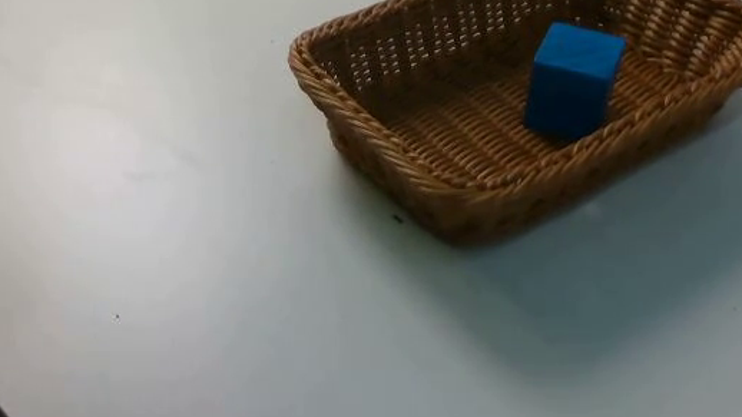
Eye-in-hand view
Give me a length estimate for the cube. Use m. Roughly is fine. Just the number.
0.07
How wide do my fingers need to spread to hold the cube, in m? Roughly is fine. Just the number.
0.05
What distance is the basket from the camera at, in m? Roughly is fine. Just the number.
0.48
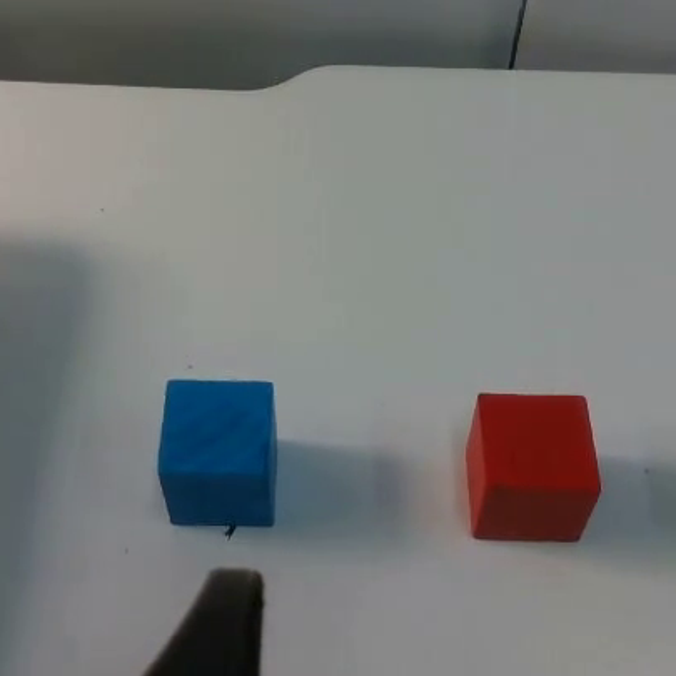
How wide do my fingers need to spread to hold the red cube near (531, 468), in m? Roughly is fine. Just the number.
0.06
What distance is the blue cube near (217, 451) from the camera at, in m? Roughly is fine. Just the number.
0.42
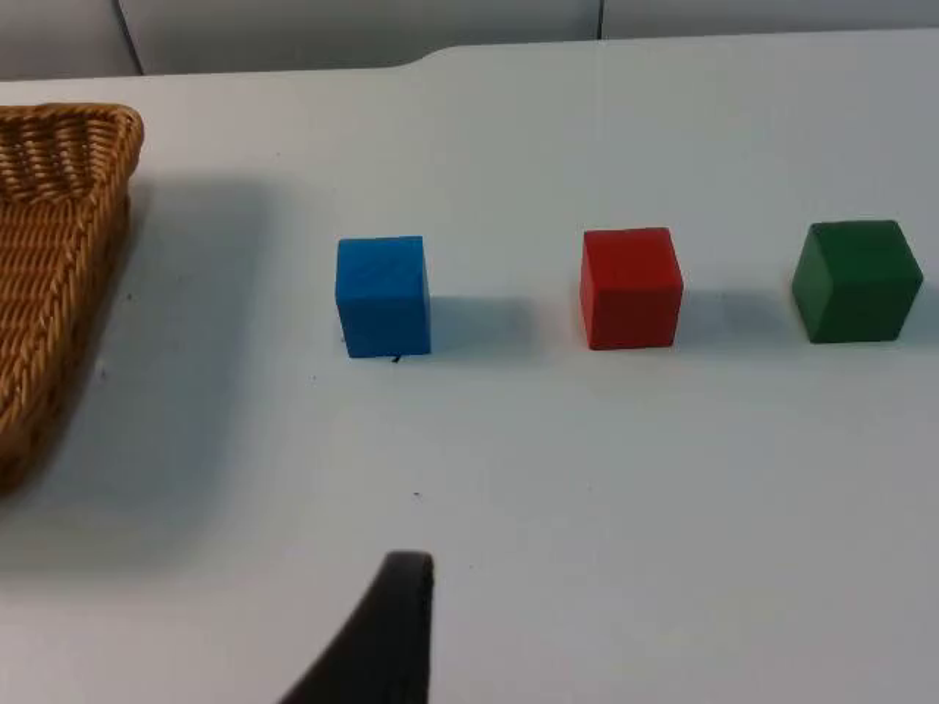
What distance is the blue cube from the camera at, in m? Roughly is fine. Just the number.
0.47
